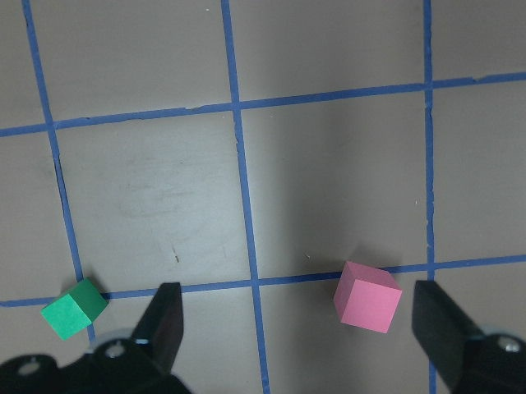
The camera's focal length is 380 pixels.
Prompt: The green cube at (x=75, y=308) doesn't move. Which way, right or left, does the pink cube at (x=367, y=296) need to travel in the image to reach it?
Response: left

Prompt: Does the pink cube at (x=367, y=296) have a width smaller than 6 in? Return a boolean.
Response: true

